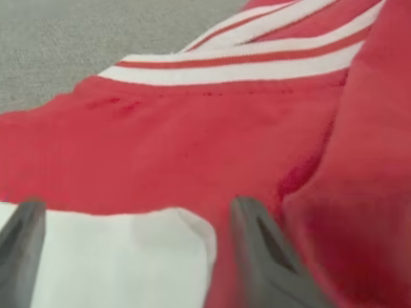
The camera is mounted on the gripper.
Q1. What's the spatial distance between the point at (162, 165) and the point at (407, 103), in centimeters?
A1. 7.3 cm

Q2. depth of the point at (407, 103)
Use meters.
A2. 0.145 m

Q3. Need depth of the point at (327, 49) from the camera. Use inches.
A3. 6.6 in

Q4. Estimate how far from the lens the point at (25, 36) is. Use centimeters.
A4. 23.4 cm

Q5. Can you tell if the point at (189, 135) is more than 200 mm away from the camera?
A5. nope

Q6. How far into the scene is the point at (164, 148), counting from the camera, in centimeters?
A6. 14.4 cm

